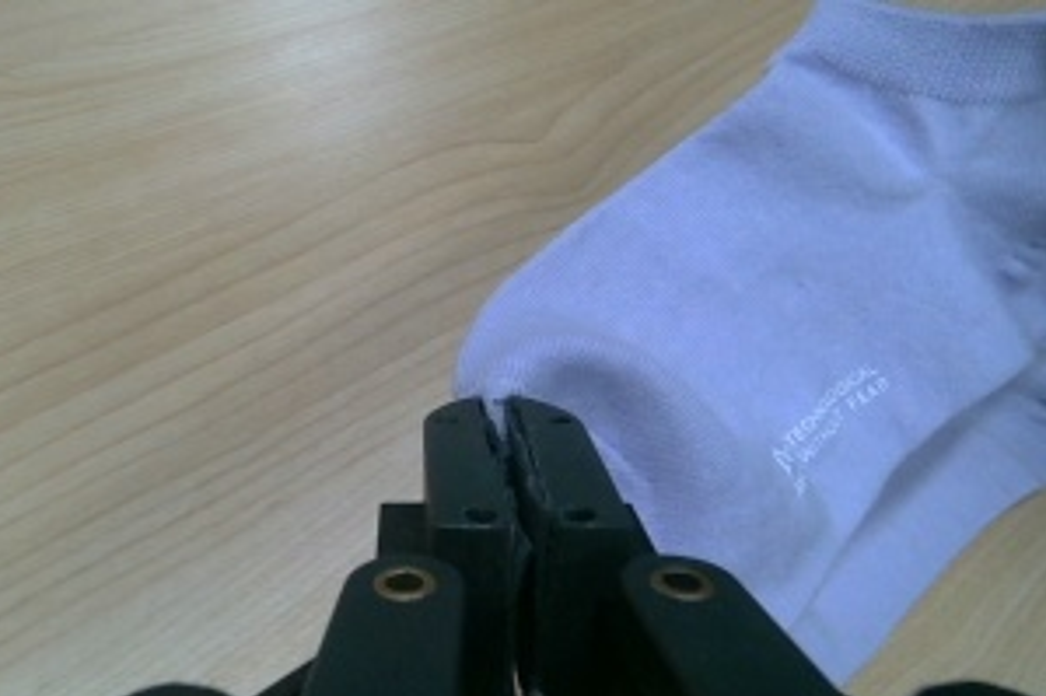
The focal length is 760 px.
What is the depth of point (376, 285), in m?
0.22
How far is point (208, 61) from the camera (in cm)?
25.8
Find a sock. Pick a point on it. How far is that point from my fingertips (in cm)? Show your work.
Where the fingertips would meet: pixel (481, 470), depth: about 11.4 cm
Sock: pixel (820, 278), depth: about 14.5 cm
Ahead = object depth - fingertip depth = 14.5 - 11.4 = 3.1 cm
Right of the fingertips: about 6.8 cm
Down from the fingertips: about -3.5 cm
Straight-line distance = sqrt(ahead^2 + right^2 + down^2) = sqrt(3.1^2 + 6.8^2 + (-3.5)^2) = 8.3 cm
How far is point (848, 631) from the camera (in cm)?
18.1
